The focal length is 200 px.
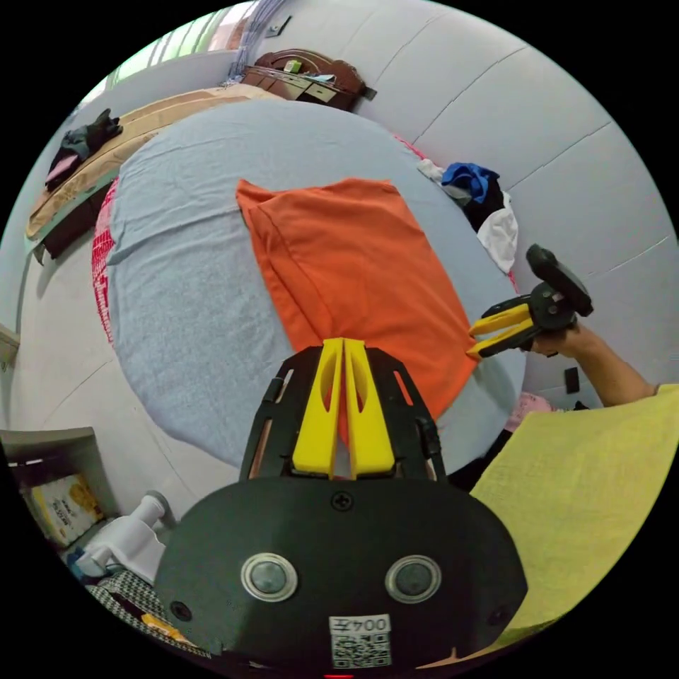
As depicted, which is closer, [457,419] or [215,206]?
[215,206]

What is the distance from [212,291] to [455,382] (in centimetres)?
40.8

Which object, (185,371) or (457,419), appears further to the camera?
(457,419)

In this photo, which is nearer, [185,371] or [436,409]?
[185,371]

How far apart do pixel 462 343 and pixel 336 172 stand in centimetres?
49.5

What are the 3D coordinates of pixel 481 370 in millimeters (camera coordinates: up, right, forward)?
(-59, 329, 412)

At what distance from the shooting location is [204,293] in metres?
0.21

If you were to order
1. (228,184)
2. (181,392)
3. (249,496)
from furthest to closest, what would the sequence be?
1. (228,184)
2. (181,392)
3. (249,496)

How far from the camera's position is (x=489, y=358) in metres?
0.44

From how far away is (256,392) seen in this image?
0.21 m

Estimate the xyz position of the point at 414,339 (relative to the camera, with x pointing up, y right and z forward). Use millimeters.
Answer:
(9, 112, 311)

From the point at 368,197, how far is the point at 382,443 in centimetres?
43.8

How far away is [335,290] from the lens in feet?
0.86

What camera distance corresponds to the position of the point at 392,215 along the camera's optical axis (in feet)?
1.16

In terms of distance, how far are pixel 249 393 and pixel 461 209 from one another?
1070 mm

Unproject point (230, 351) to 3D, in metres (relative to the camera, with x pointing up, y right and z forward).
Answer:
(-0.007, -0.133, 0.208)

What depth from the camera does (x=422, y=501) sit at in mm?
45

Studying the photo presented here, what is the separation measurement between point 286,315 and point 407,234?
0.32 meters

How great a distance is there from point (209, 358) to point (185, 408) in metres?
0.06

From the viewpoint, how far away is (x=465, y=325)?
405 millimetres

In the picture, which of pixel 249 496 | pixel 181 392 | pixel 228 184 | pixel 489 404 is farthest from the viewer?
pixel 489 404

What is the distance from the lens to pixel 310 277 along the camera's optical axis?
0.822ft

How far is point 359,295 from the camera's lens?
0.924 ft
